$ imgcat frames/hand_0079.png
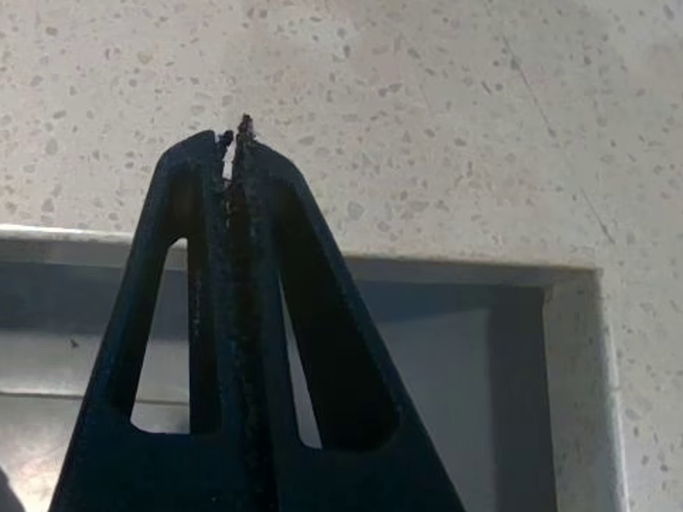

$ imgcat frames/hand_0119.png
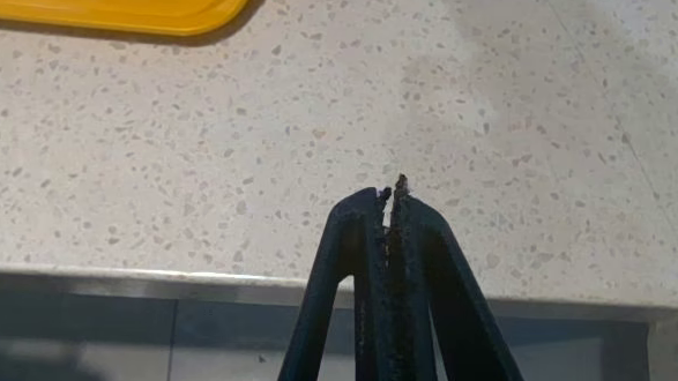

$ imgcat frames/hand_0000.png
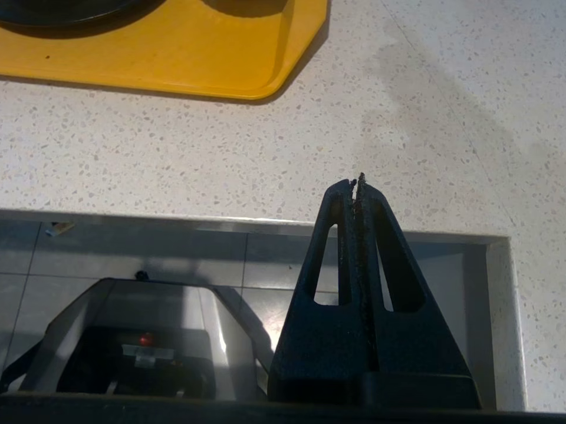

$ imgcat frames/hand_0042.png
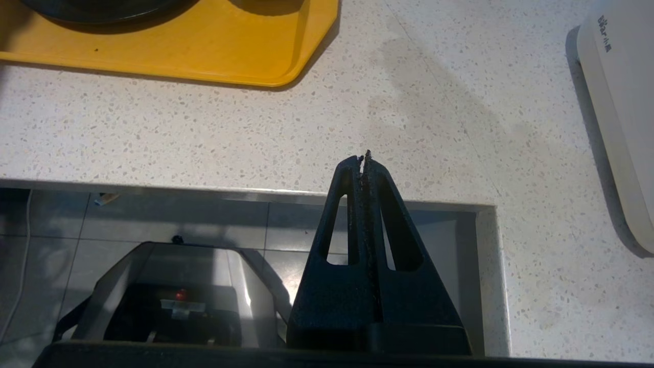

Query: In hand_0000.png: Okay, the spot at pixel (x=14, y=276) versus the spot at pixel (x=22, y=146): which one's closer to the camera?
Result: the spot at pixel (x=22, y=146)
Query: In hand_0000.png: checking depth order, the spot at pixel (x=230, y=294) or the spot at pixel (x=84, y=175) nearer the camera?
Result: the spot at pixel (x=84, y=175)
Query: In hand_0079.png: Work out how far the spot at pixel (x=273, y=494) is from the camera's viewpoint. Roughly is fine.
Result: roughly 8 centimetres
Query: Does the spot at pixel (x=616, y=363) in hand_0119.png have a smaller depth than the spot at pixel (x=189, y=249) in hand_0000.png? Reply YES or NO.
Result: YES
